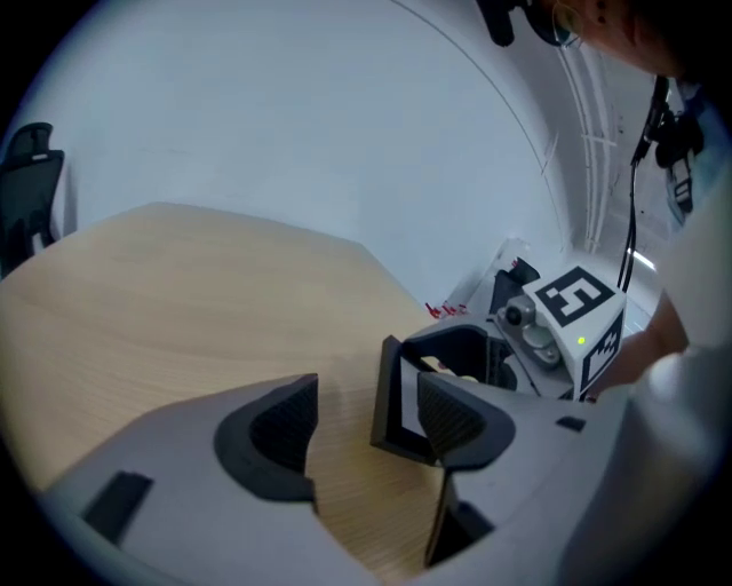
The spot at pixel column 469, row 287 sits 137 cm from the camera.
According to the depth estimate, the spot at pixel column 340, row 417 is 15 cm from the camera.
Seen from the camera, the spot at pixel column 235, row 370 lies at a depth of 14 cm.
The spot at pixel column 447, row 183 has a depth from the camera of 77 cm.
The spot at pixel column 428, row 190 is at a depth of 76 cm.
